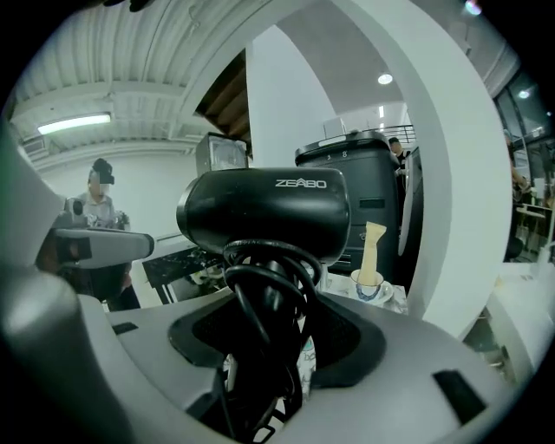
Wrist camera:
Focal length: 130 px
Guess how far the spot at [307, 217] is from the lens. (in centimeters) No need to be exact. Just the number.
8
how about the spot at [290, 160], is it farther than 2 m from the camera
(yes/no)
No.
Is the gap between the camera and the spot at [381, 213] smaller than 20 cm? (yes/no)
No.
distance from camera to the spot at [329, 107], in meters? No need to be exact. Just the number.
1.99
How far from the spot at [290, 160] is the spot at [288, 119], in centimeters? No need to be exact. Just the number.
41
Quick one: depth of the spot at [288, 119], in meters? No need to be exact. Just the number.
0.95
